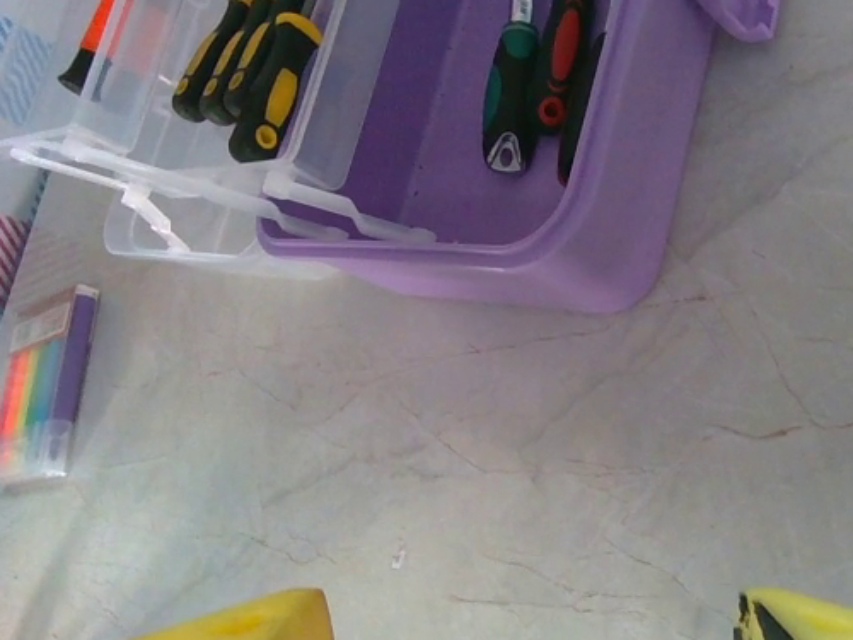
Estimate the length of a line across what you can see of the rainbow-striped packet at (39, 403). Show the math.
True span: about 13.7 cm
Endpoints: (24, 481), (62, 290)
Span in the image = sqrt((62 - 24)^2 + (481 - 290)^2) = 195 px
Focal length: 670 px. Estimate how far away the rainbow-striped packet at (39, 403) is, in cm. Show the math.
Depth = focal length * true span / span in the image = 670 * 13.7 / 195 = 47.1 cm
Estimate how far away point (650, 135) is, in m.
0.211
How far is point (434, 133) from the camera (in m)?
0.326
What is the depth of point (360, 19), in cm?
23.4
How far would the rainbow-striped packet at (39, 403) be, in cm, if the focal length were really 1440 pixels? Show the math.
Depth = focal length * true span / span in the image = 1440 * 13.7 / 195 = 101.2 cm
